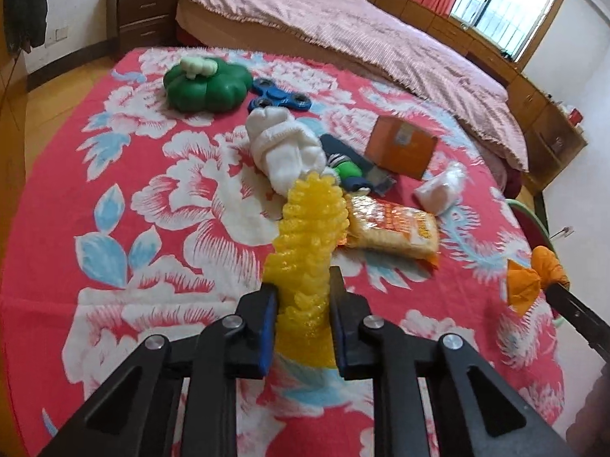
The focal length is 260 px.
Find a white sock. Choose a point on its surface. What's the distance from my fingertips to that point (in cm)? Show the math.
Where the fingertips would meet: pixel (306, 274), depth ≈ 13.1 cm
White sock: pixel (287, 151), depth ≈ 17.6 cm
Ahead = object depth - fingertip depth = 17.6 - 13.1 = 4.5 cm
Right of the fingertips ≈ -1.3 cm
Down from the fingertips ≈ -7.3 cm
Total distance = √(ahead² + right² + down²) = √(4.5² + (-1.3)² + (-7.3)²) = 8.7 cm
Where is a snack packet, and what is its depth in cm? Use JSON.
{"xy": [390, 229], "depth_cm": 17.4}
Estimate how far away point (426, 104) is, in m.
0.414
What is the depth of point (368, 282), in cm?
16.9
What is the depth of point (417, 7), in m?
2.180
